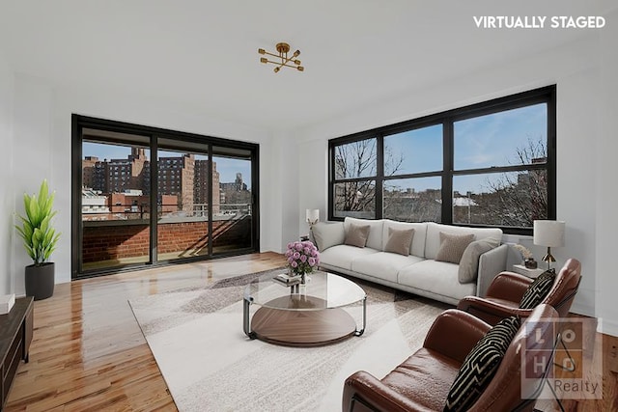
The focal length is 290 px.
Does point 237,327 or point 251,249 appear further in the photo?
point 251,249

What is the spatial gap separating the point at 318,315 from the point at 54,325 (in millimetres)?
2487

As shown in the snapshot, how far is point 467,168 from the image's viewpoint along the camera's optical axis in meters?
4.06

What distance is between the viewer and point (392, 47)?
120 inches

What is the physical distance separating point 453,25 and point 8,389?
13.6 ft

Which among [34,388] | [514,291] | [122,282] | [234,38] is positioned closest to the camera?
[34,388]

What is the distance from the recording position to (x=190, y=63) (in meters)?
3.36

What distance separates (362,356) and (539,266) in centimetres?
244

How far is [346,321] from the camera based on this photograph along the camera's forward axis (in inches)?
107

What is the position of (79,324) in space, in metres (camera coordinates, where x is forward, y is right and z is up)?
(2.79, -2.19, -1.13)

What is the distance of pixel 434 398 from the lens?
119 cm

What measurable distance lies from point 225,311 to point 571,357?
301cm

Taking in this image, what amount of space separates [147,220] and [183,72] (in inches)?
118

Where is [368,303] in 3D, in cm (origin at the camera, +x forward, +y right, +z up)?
(333, 68, -111)

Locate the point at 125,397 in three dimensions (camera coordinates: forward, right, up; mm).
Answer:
(1787, -1124, -1168)

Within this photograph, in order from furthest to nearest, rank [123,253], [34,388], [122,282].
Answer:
[123,253]
[122,282]
[34,388]

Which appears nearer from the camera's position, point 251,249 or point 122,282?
point 122,282

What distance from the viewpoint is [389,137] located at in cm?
512

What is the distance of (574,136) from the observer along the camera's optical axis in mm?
3031

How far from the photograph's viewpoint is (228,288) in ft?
12.7

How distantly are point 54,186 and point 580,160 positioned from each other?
636 centimetres

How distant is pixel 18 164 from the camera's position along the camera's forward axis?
12.0 ft

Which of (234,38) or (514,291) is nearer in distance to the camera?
(514,291)
